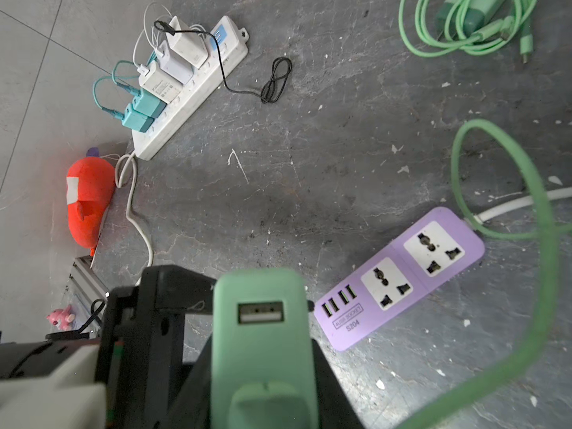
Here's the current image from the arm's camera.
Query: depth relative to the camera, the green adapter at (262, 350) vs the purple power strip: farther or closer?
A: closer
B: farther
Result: A
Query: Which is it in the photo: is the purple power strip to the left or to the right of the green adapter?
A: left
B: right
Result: B
